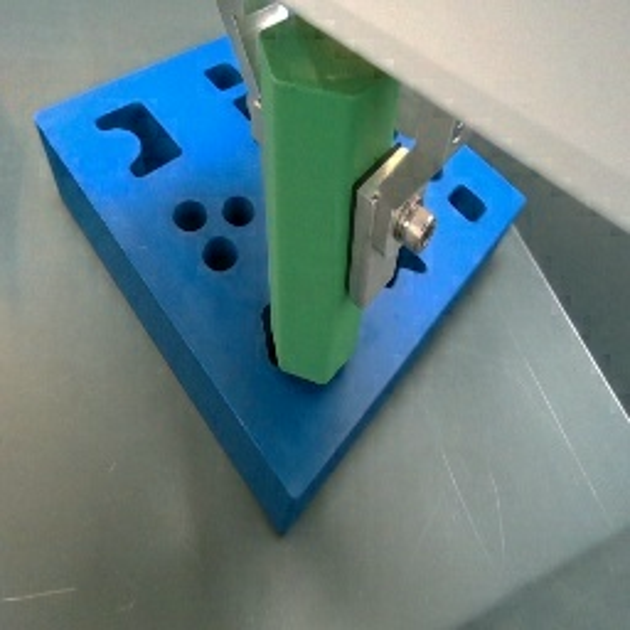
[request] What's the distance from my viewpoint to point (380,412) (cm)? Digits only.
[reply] 22.9
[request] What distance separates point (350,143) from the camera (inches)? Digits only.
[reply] 4.1
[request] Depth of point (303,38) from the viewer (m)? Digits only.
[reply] 0.106
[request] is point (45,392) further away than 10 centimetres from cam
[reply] Yep.
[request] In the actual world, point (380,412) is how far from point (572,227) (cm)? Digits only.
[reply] 19.3
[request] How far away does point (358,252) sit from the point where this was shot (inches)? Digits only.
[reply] 4.9
